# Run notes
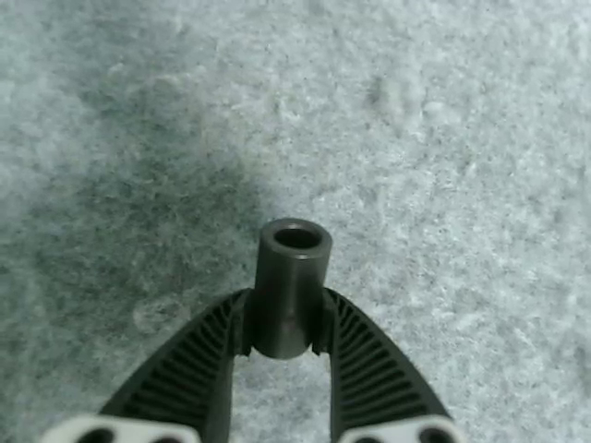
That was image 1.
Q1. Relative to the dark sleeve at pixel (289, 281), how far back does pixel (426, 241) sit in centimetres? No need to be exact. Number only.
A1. 6

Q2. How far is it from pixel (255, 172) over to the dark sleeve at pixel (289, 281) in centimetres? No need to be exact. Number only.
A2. 7

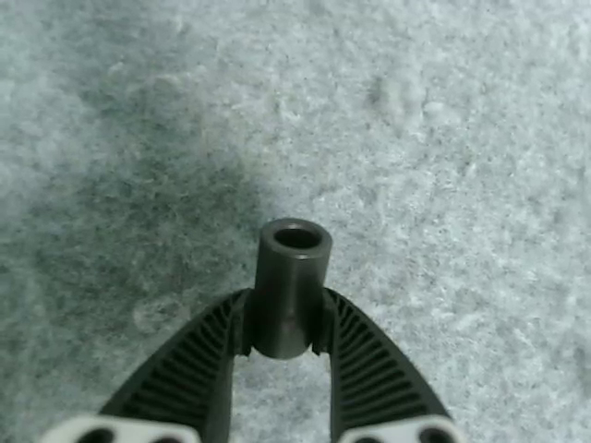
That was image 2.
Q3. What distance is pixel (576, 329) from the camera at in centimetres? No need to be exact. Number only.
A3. 17

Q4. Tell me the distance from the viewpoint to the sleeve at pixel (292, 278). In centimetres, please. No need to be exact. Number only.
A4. 11

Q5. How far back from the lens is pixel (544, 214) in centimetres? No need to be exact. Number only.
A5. 18

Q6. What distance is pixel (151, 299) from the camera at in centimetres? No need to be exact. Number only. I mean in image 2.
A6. 14

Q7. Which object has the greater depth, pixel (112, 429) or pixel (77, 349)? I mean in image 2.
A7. pixel (77, 349)

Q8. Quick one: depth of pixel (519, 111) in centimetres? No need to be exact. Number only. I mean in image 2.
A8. 19

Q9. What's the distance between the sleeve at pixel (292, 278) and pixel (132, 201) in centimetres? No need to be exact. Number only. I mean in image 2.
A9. 8

